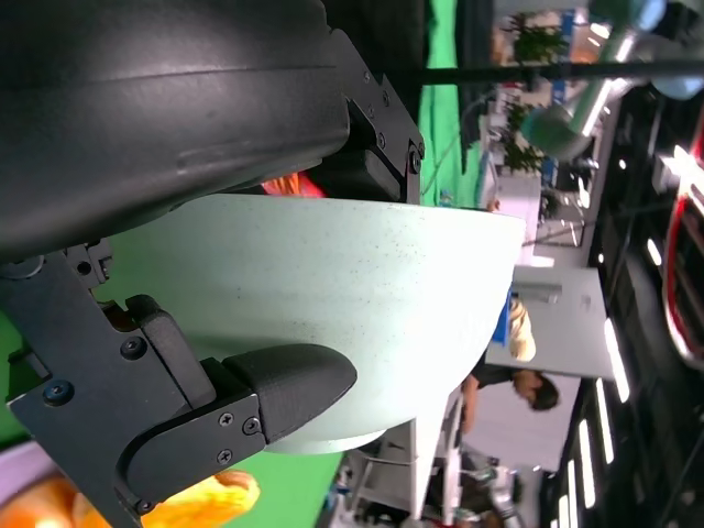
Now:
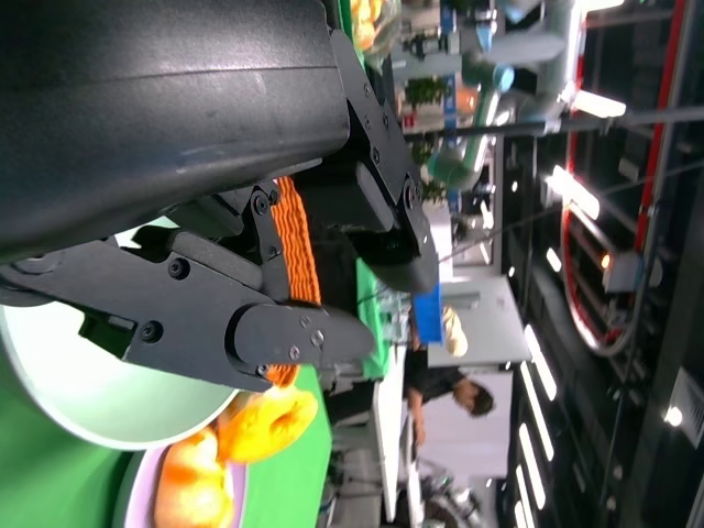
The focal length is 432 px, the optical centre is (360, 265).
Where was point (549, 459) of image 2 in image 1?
[607, 462]
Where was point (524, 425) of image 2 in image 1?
[585, 421]
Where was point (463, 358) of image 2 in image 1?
[528, 363]
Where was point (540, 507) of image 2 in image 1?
[588, 506]
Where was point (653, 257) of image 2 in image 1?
out of view
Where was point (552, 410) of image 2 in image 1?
[621, 415]
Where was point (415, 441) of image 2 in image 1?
[461, 427]
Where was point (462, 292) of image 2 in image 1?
[541, 281]
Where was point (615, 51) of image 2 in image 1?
out of view
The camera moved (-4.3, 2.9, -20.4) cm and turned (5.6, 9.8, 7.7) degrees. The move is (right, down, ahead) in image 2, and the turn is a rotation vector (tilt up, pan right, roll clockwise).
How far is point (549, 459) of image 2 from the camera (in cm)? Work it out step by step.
Same point in image 1: (607, 462)
Lens distortion: small
Without the rotation = (607, 462) rotated by (-5.6, -9.8, -7.7) degrees = (551, 467)
Shift in y = 467 - 459 = 8 px, too small to triangulate
Estimated depth ≈ 584.4 cm
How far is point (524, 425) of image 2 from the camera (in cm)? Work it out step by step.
Same point in image 1: (585, 421)
Lens distortion: small
Without the rotation = (585, 421) rotated by (-5.6, -9.8, -7.7) degrees = (525, 431)
Shift in y = 431 - 425 = 6 px, too small to triangulate
Estimated depth ≈ 603.5 cm
